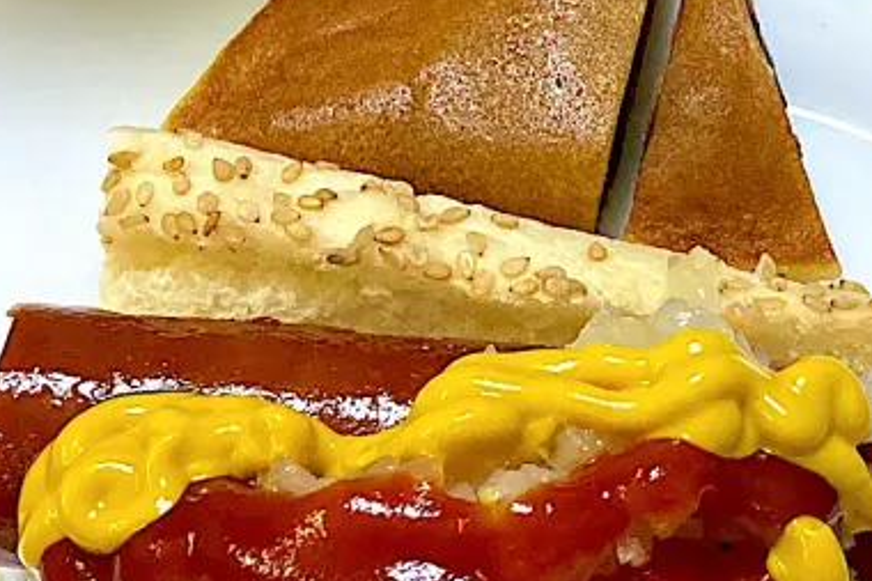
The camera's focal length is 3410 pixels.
The length of the yellow mustard is what? Measure in mm. 98
What's the 3D distance the hot dog at column 471, row 527 to the yellow mustard at column 487, row 439? Measure in mm. 11
distance camera the yellow mustard
Measure in mm. 402
How far is the hot dog at column 471, row 527 from me, looking through this camera? Measure in mm. 397
